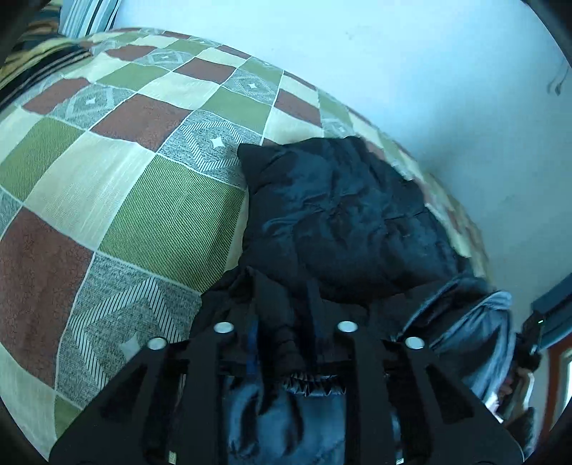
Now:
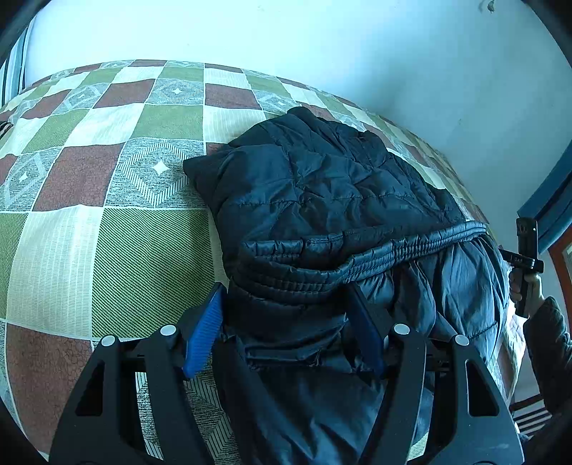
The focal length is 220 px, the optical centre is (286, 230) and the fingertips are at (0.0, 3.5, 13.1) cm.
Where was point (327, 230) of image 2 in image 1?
[346, 243]
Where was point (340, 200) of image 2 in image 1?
[366, 225]
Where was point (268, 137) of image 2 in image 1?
[320, 151]
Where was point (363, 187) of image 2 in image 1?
[391, 223]
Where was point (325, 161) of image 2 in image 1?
[364, 190]
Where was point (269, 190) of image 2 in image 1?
[306, 192]
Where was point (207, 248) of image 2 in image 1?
[233, 221]
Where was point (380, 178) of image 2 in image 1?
[409, 222]
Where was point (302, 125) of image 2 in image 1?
[354, 153]
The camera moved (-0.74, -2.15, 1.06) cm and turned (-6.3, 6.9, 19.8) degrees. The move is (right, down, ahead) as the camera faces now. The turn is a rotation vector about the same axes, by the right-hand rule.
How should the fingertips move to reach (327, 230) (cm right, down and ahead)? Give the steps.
Match in image 1: (346, 243)
Lens distortion: small
Without the rotation = (346, 243) rotated by (6.3, -6.9, -19.8) degrees = (316, 203)
Shift in y = 203 - 230 = -27 px
Pixels from centre = 203 - 230 = -27 px
Depth = (focal length * move down - pixels from centre * move ahead) / shift = (220 * (-2.15) - (-27) * 1.06) / (-27) = (-473 - (-28.62)) / (-27) = -444.38 / (-27) = 16.5 cm
Right of the camera = (x - centre x) * depth / focal length = (327 - 286) * 16.5 / 220 = 3.1 cm
Down from the camera = (y - centre y) * depth / focal length = (230 - 230) * 16.5 / 220 = 0.0 cm
From the fingertips = (right, down, depth) - fingertips = (3.1, 0.0, 16.5) - (0.0, 3.5, 13.1) = (3.1, -3.5, 3.4) cm
If I closed now, would that point be between the fingertips? no
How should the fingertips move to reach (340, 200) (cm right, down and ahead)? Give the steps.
Match in image 1: (366, 225)
Lens distortion: small
Without the rotation = (366, 225) rotated by (6.3, -6.9, -19.8) degrees = (328, 180)
Shift in y = 180 - 200 = -20 px
Pixels from centre = 180 - 230 = -50 px
Depth = (focal length * move down - pixels from centre * move ahead) / shift = (220 * (-2.15) - (-50) * 1.06) / (-20) = (-473 - (-53)) / (-20) = -420 / (-20) = 21.0 cm
Right of the camera = (x - centre x) * depth / focal length = (340 - 286) * 21.0 / 220 = 5.2 cm
Down from the camera = (y - centre y) * depth / focal length = (200 - 230) * 21.0 / 220 = -2.9 cm
From the fingertips = (right, down, depth) - fingertips = (5.2, -2.9, 21.0) - (0.0, 3.5, 13.1) = (5.2, -6.4, 7.9) cm
If I closed now, would that point be between the fingertips? no
